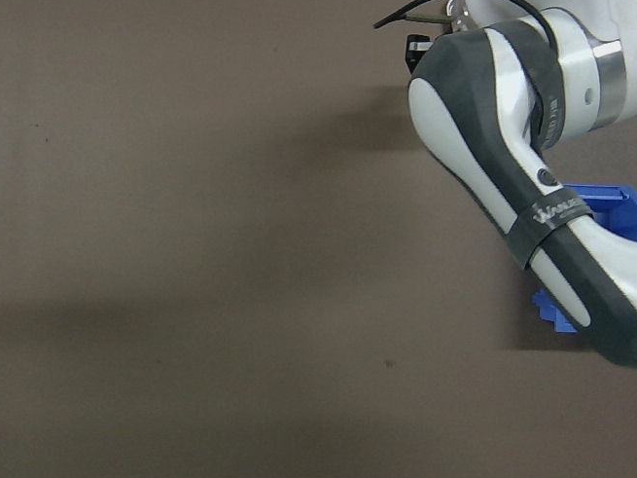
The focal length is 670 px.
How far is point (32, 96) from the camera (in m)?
0.868
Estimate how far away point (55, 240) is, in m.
0.848
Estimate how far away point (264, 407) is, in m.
0.836
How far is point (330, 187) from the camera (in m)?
0.854
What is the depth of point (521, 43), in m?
0.450
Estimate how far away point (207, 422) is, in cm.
83.3
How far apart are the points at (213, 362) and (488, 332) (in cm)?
34.9
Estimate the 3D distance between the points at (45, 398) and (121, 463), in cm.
12.4
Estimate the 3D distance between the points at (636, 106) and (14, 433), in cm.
75.6
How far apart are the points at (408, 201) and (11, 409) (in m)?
0.563
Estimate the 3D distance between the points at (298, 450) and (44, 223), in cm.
42.8
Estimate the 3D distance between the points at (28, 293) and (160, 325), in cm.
17.3
